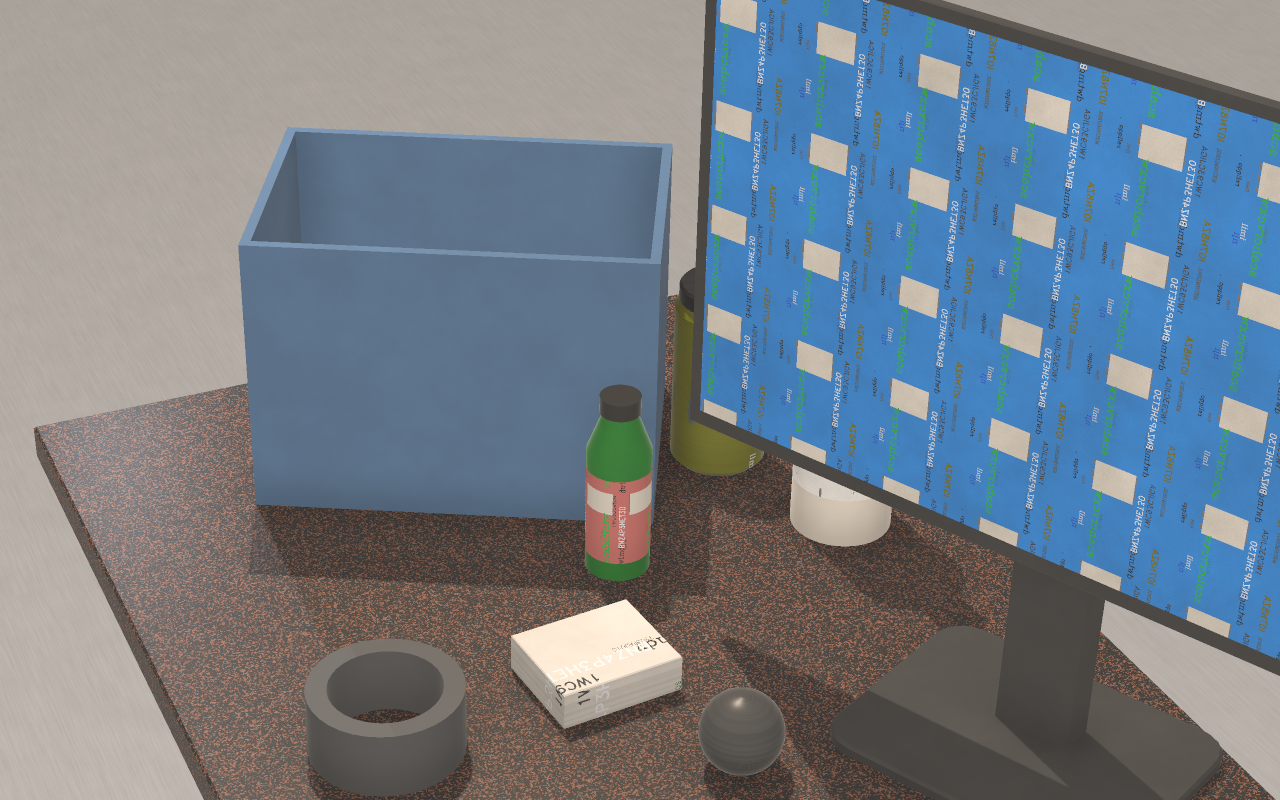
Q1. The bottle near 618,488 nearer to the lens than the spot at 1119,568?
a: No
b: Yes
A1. a

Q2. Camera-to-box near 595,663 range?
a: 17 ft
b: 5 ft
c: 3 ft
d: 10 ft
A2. b

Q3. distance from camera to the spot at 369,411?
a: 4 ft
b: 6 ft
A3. b

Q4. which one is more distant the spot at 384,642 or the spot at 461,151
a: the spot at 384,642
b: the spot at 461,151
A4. b

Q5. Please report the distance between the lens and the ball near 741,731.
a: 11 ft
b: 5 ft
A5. b

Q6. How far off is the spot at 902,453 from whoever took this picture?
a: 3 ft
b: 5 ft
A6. b

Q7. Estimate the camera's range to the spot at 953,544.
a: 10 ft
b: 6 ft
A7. b

